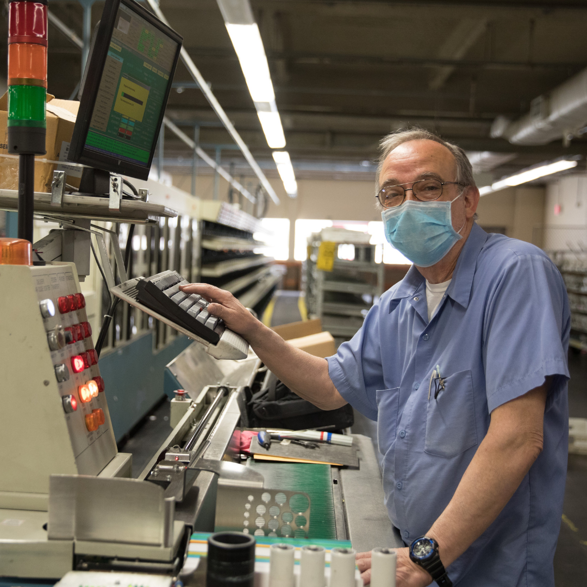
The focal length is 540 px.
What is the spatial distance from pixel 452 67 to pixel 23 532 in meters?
8.32

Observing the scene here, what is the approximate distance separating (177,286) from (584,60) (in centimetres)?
812

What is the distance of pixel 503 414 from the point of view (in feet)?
3.71

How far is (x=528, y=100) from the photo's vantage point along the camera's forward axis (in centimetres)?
902

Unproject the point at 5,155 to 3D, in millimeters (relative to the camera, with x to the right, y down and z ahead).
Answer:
(-730, -350, 1357)

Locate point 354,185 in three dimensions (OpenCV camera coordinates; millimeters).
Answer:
(2149, -3810, 18844)

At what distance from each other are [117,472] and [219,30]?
23.1 ft

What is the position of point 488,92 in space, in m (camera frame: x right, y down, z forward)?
(3.24, -3.35, 8.91)

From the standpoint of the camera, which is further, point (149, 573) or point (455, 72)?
point (455, 72)

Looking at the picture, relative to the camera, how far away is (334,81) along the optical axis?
347 inches

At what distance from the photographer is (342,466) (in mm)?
1795

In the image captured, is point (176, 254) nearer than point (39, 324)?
No

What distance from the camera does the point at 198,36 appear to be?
7.25 m

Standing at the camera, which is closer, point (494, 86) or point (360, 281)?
point (360, 281)

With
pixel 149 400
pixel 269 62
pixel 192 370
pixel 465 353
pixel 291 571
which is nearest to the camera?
pixel 291 571

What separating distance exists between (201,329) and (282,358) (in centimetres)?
48

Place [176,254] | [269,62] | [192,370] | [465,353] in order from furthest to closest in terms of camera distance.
1. [269,62]
2. [176,254]
3. [192,370]
4. [465,353]

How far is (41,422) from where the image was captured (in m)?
0.99

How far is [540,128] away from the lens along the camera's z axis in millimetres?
7684

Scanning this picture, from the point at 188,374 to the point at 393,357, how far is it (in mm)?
1170

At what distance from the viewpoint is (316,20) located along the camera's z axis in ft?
22.2

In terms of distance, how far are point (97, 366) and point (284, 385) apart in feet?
3.73

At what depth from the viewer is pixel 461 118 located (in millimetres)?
9180
